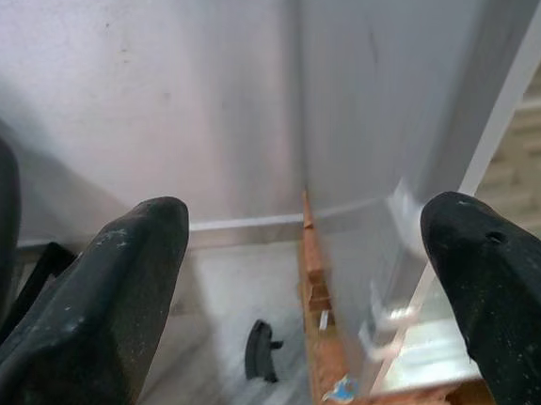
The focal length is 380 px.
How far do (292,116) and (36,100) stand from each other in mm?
429

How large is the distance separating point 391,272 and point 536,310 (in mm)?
191

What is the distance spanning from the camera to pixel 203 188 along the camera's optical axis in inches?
32.52

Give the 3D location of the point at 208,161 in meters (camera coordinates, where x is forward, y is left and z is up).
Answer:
(0.771, 0.124, 0.083)

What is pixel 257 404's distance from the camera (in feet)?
2.496

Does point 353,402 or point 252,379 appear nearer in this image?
point 353,402

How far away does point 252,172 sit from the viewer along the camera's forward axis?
2.618ft

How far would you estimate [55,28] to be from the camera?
554 mm

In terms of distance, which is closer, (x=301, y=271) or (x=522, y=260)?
(x=522, y=260)

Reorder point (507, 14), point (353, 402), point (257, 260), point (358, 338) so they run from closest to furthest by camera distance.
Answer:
point (507, 14) < point (358, 338) < point (353, 402) < point (257, 260)

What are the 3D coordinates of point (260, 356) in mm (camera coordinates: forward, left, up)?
(807, 21, -322)

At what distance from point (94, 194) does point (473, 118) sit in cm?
82.2

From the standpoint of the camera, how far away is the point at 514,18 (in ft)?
0.363

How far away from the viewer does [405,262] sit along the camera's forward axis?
8.85 inches

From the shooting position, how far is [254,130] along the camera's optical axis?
71.7 cm

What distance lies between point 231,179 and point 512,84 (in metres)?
0.704

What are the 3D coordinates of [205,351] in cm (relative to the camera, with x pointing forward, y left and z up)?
(83.5, 13.9, -32.2)

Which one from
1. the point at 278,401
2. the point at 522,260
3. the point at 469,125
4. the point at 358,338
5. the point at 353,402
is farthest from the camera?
the point at 278,401

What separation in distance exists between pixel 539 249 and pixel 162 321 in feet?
0.252

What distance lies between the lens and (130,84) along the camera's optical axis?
628mm

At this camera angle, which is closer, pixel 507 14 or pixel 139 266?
pixel 139 266

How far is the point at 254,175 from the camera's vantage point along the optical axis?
80.5 cm

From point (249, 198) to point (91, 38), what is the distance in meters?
0.429
